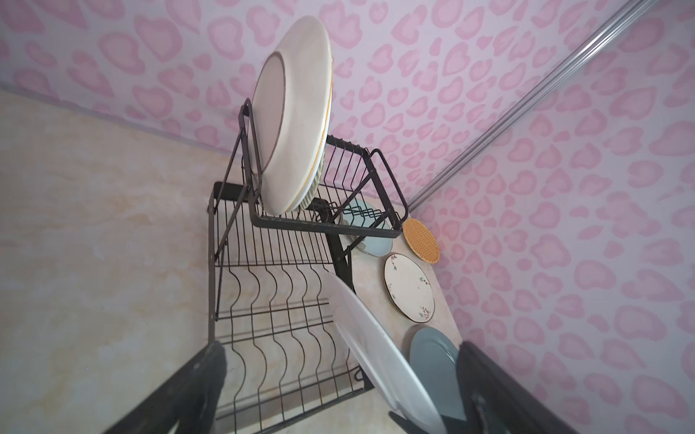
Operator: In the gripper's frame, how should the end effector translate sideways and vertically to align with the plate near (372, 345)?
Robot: It's 33 mm right and 112 mm down in the gripper's frame.
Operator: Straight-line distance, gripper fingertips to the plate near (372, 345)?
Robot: Looks like 146 mm.
